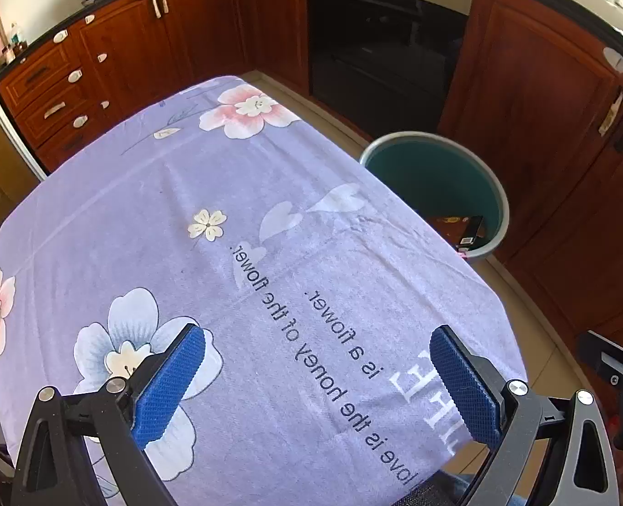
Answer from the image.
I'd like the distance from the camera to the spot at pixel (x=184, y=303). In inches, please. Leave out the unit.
8.7
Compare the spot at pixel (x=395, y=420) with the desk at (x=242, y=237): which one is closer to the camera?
spot at pixel (x=395, y=420)
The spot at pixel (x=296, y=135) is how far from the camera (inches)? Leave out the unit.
13.0
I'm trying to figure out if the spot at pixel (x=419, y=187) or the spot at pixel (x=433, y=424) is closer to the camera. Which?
spot at pixel (x=433, y=424)
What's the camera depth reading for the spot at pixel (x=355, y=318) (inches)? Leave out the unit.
8.4
